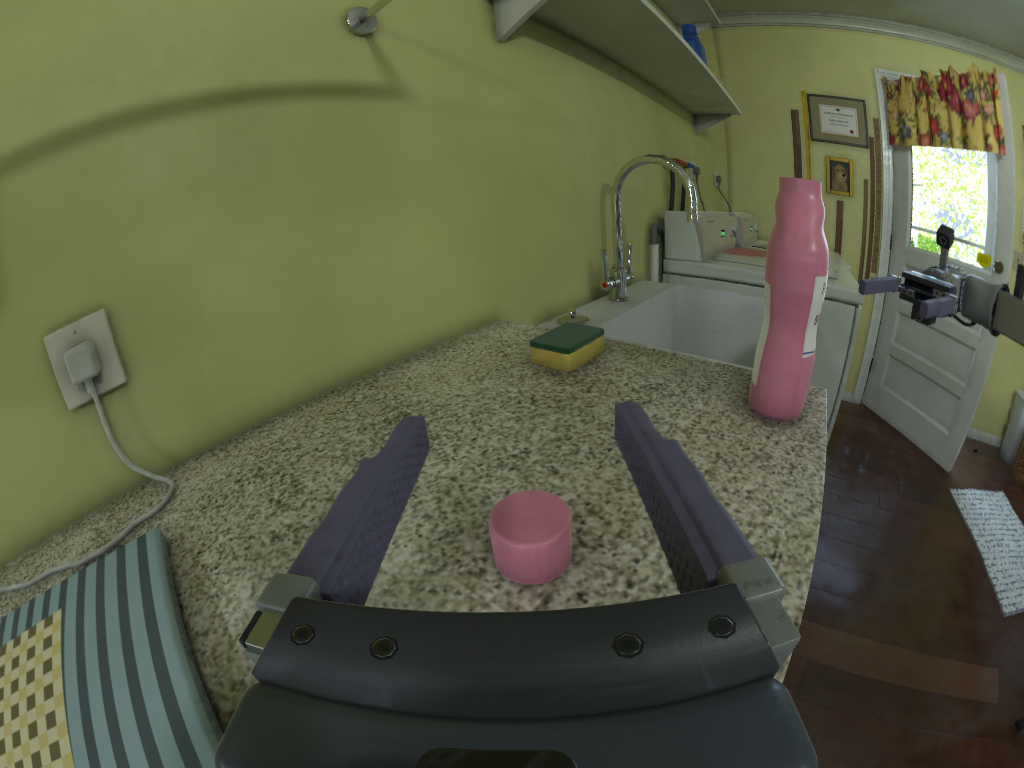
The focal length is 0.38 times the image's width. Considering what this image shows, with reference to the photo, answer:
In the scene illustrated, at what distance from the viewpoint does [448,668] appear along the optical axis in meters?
0.05

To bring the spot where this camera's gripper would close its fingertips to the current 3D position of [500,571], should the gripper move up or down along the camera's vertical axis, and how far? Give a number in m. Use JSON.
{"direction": "down", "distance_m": 0.097}

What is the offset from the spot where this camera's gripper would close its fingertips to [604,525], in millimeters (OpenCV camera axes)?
(60, 78, 85)

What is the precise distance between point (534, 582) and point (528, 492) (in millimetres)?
57

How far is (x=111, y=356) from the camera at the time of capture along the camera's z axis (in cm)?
25.7

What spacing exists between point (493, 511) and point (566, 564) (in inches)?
2.21

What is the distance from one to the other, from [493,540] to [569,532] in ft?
0.14

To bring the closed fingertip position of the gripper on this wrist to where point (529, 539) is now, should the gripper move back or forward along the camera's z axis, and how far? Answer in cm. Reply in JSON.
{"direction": "forward", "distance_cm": 3.7}

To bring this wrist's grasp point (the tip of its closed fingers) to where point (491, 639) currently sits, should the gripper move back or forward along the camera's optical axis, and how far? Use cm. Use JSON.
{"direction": "back", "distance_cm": 11.6}

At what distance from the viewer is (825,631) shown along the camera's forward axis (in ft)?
2.52

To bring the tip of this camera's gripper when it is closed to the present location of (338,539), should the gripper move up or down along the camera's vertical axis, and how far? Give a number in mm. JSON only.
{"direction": "down", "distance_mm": 21}

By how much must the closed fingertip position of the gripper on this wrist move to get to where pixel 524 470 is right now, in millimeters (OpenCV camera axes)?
(7, 52, 150)

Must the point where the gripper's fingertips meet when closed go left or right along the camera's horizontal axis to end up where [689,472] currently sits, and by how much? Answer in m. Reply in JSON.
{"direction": "right", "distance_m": 0.048}

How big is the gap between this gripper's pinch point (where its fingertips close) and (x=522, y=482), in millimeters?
148

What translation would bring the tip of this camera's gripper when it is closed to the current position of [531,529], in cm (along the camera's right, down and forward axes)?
(0.7, 6.3, 4.3)

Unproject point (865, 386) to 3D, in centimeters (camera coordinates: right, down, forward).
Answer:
(236.3, 1.7, 188.2)

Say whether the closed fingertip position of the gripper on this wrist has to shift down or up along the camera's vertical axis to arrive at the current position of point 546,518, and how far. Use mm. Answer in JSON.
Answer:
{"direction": "down", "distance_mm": 59}

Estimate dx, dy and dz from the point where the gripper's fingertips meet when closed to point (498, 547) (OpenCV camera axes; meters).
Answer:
(-0.011, 0.075, 0.044)

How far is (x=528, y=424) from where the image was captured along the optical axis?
1.251ft

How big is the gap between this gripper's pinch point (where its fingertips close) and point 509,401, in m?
0.26
